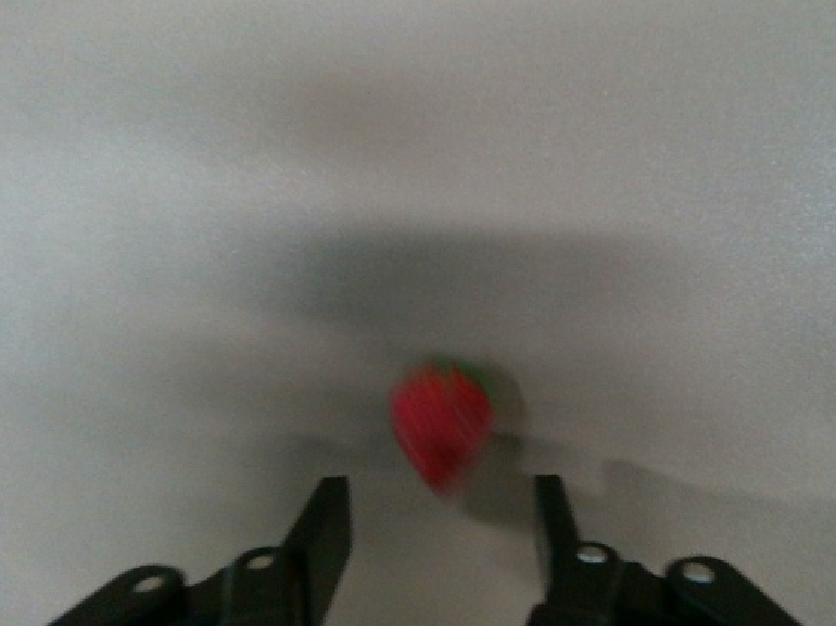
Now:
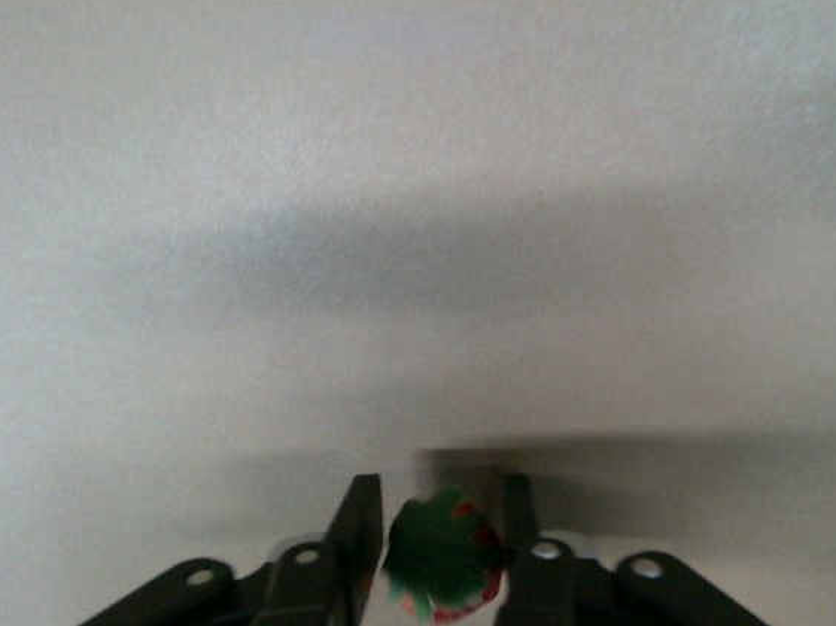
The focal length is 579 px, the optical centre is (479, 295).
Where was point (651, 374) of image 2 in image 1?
[774, 551]
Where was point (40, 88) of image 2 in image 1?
[313, 128]
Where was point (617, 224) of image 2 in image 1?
[789, 422]
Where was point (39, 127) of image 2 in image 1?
[297, 157]
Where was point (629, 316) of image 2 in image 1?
[772, 498]
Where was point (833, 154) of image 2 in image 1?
out of view
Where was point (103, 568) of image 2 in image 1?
[186, 539]
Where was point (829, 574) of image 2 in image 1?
out of view
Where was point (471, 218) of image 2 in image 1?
[663, 372]
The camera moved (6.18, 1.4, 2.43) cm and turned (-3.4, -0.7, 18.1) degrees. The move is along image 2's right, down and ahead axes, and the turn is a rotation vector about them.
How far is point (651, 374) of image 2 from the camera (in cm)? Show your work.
Same point in image 1: (774, 551)
Lens distortion: small
Without the rotation = (774, 551) rotated by (3.4, 0.7, -18.1) degrees = (836, 410)
Disparity in x = 836 - 651 = 185 px
Pixels from centre = 836 - 479 = 357 px
Depth = (focal length * move right - pixels from centre * move ahead) / disparity = (579 * 6.18 - 357 * 2.43) / 185 = (3578.22 - 867.51) / 185 = 2710.71 / 185 = 14.7 cm
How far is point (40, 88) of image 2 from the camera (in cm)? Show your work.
Same point in image 1: (313, 128)
Lens distortion: small
Without the rotation = (313, 128) rotated by (3.4, 0.7, -18.1) degrees = (268, 151)
Disparity in x = 268 - 40 = 228 px
Pixels from centre = 268 - 479 = -211 px
Depth = (focal length * move right - pixels from centre * move ahead) / disparity = (579 * 6.18 - (-211) * 2.43) / 228 = (3578.22 - (-512.73)) / 228 = 4090.95 / 228 = 17.9 cm
